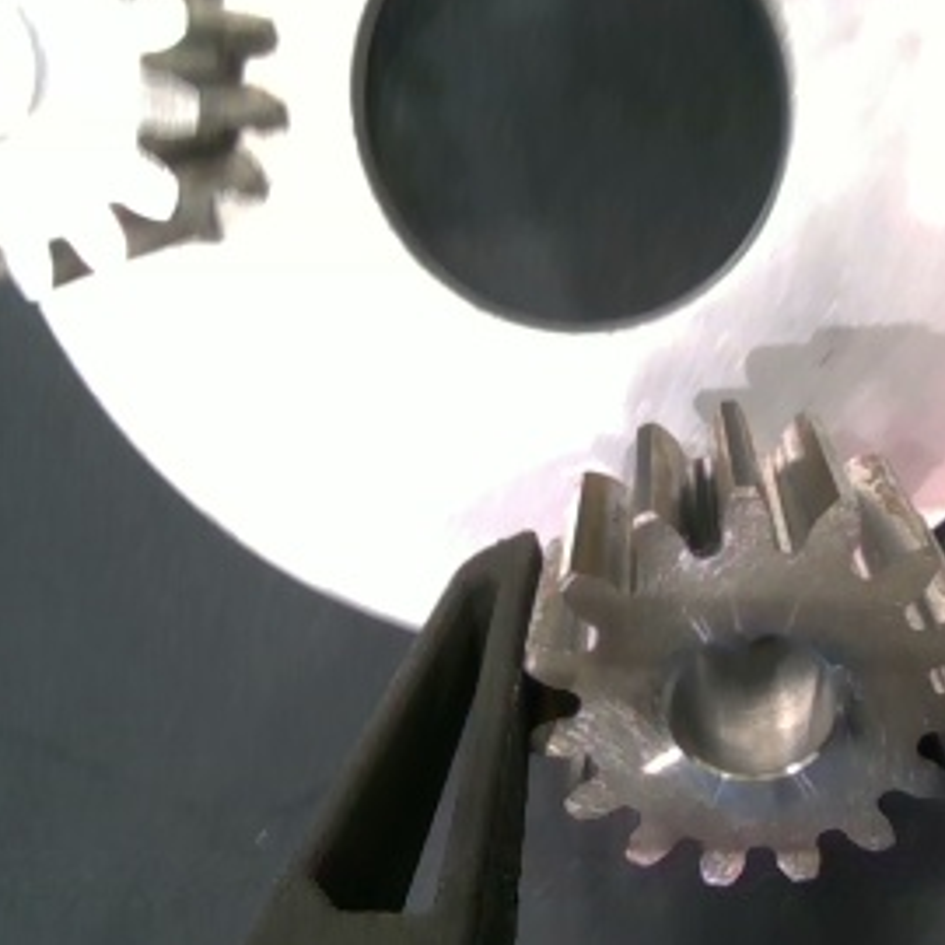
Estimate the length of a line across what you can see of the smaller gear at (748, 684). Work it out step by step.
Actual span: about 4.5 cm
Edges: (700, 866), (815, 433)
Apparent span = sqrt((815 - 700)^2 + (866 - 433)^2) = 448 px
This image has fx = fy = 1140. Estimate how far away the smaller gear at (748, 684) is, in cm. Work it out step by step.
Distance = focal length * actual span / apparent span = 1140 * 4.5 / 448 = 11.5 cm
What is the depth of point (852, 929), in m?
0.190
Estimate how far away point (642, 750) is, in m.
0.107
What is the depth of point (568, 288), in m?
0.143
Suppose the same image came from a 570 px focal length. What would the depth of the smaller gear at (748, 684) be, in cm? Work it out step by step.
Distance = focal length * actual span / apparent span = 570 * 4.5 / 448 = 5.7 cm
